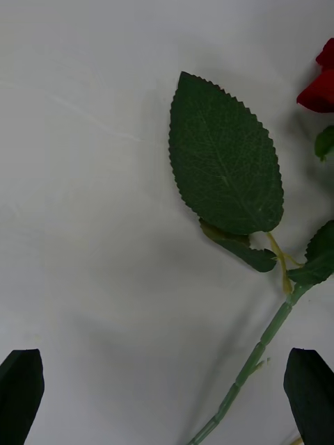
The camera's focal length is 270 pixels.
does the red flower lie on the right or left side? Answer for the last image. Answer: right
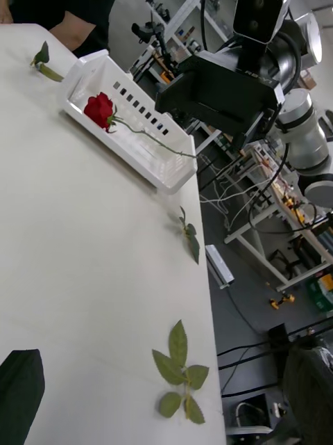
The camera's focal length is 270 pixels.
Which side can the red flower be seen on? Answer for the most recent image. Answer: left
